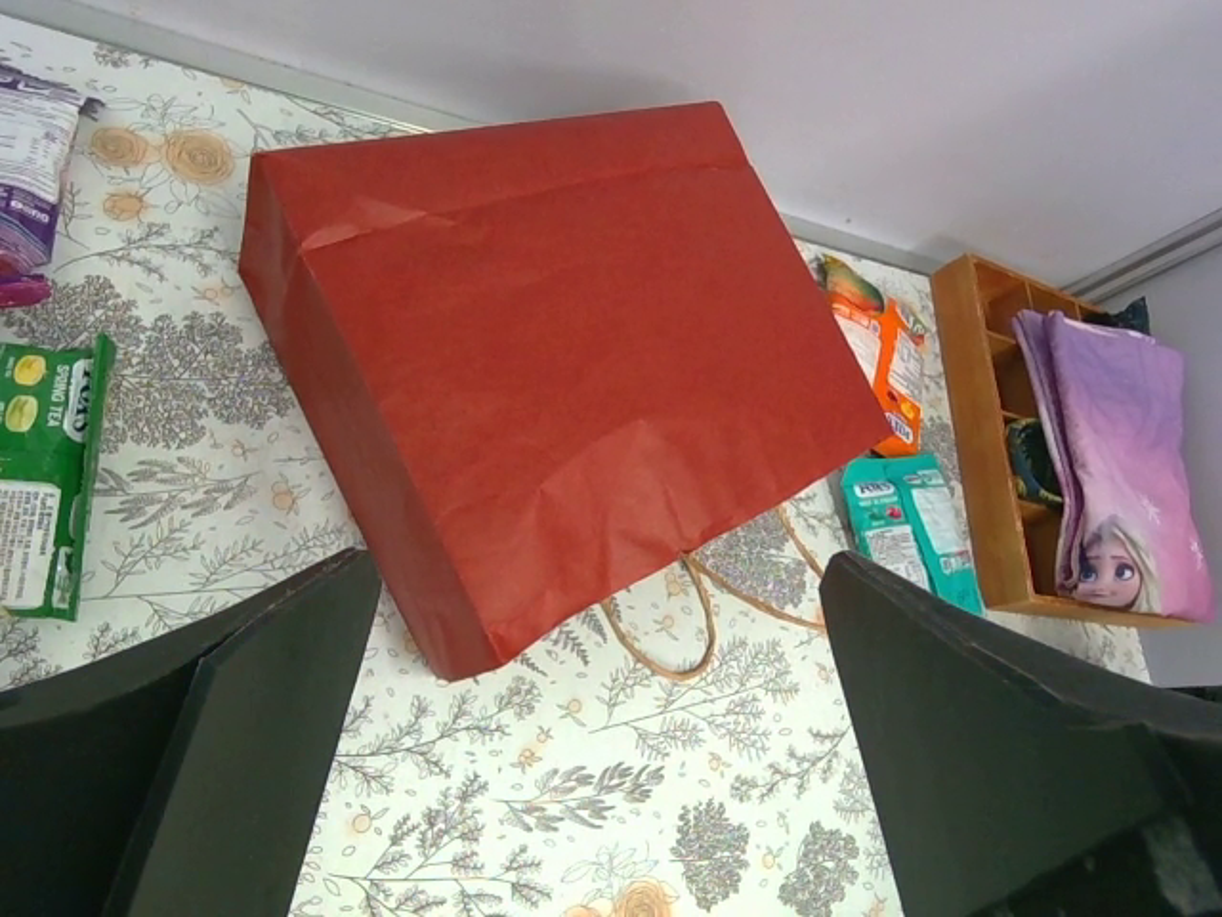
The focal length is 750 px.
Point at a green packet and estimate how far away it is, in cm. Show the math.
Pixel: (52, 390)
Endpoints: (57, 352), (57, 618)
Apparent span = 618 − 352 = 266 px
Real span ≈ 13.0 cm
Distance = focal length × real span ÷ apparent span = 750 × 13.0 ÷ 266 = 36.7 cm
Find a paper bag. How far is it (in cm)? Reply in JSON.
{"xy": [566, 358], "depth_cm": 37.7}
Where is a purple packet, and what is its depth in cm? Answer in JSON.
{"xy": [41, 113], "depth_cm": 38.9}
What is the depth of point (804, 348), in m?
0.47
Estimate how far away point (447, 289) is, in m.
0.36
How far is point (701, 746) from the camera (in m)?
0.49
